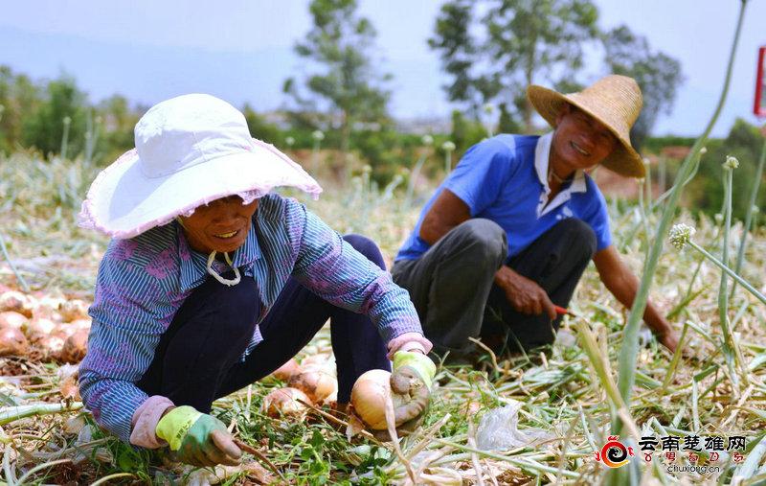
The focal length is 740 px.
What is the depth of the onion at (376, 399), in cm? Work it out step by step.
Endpoints: (390, 373), (358, 418)
Physical span ≈ 9.6 cm
Span in pixels = √((390 − 358)² + (418 − 373)²) = 55 px
Depth = focal length × physical span ÷ span in pixels = 740 × 9.6 ÷ 55 = 129.2 cm
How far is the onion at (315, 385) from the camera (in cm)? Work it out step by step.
Endpoints: (288, 385), (335, 385)
Physical span ≈ 11.2 cm
Span in pixels = 335 − 288 = 47 px
Depth = focal length × physical span ÷ span in pixels = 740 × 11.2 ÷ 47 = 176.3 cm
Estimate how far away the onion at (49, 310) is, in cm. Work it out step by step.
Endpoints: (32, 316), (62, 316)
Physical span ≈ 8.7 cm
Span in pixels = 62 − 32 = 30 px
Depth = focal length × physical span ÷ span in pixels = 740 × 8.7 ÷ 30 = 214.6 cm
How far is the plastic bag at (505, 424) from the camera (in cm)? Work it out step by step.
Endpoints: (477, 447), (547, 431)
Physical span ≈ 14.1 cm
Span in pixels = √((547 − 477)² + (447 − 431)²) = 72 px
Depth = focal length × physical span ÷ span in pixels = 740 × 14.1 ÷ 72 = 144.9 cm
